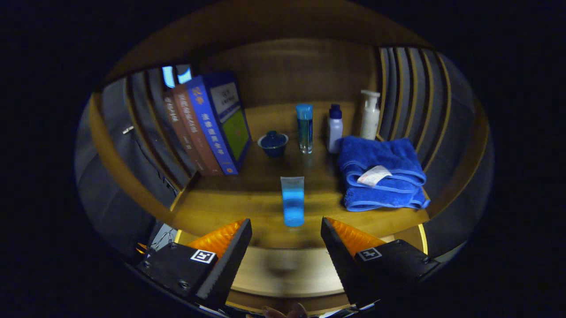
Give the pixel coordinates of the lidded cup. [273, 143]
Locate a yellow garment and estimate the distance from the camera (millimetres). I can't answer that: there isn't a yellow garment in the photo.
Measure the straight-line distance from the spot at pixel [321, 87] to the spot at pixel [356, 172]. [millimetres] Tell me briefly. Straight line: 285 millimeters.
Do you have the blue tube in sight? Yes.
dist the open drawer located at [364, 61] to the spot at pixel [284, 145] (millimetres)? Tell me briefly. I'd need a view that shows the open drawer, and this one doesn't.
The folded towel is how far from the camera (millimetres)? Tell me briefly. It's roughly 181 millimeters from the lens.
